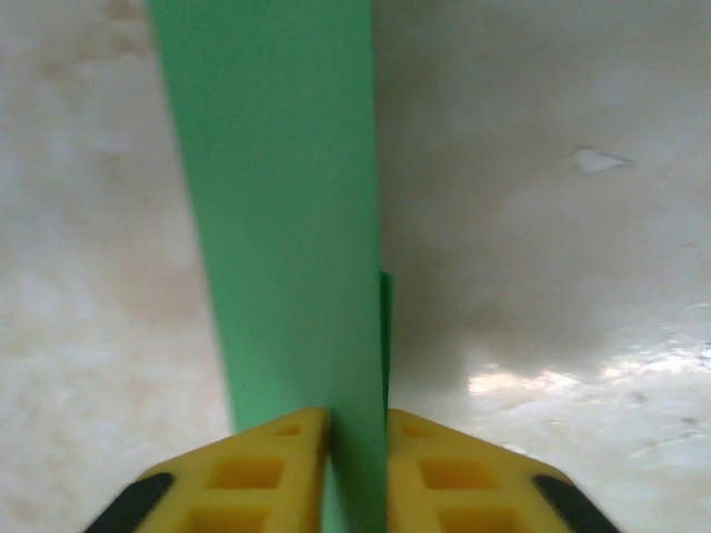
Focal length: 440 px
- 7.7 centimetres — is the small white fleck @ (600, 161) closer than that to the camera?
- no
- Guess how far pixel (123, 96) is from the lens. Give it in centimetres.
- Close to 14.2 centimetres.
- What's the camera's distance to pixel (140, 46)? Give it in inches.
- Pixel (140, 46) sits about 5.3 inches away.
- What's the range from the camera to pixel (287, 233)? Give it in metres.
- Maybe 0.126 metres.
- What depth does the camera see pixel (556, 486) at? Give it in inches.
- I'd estimate 2.4 inches.
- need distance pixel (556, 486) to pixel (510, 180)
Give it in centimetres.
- approx 7.2 centimetres
